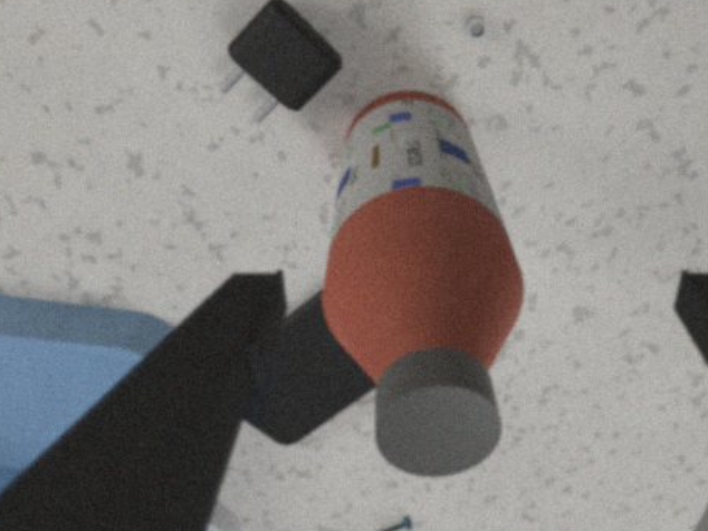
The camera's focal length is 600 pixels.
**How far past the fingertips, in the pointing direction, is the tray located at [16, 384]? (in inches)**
About 6.4 inches.

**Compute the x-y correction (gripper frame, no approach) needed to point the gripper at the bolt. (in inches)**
1.3 inches to the left and 12.8 inches down.

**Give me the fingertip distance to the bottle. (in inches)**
About 2.0 inches.

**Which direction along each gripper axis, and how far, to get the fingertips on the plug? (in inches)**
2.8 inches to the left, 0.2 inches up and 6.2 inches forward.

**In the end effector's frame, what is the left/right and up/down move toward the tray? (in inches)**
9.5 inches to the left and 7.1 inches down.

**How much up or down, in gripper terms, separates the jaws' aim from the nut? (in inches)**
0.4 inches up.

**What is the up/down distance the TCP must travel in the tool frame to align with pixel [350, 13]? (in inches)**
0.8 inches up.

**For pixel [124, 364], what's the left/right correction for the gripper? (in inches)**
7.1 inches to the left.

